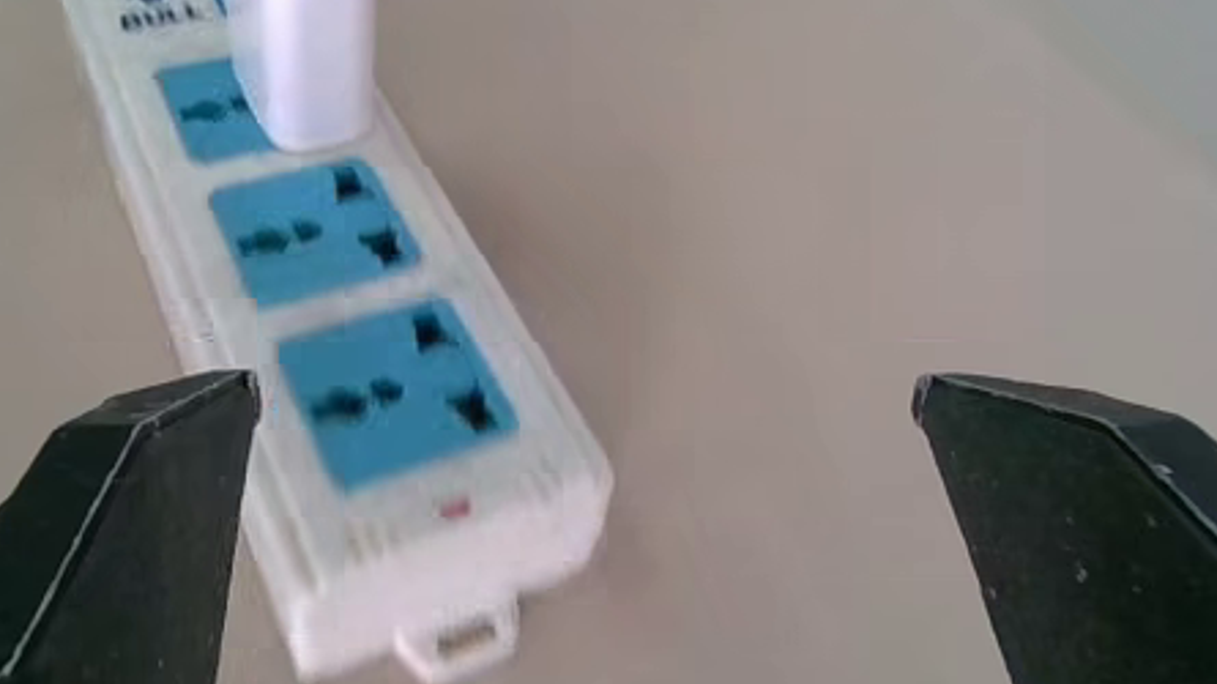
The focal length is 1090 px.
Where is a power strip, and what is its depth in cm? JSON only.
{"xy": [425, 477], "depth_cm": 17.7}
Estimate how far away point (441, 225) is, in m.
0.213
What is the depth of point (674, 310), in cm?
25.5
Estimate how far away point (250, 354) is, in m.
0.187
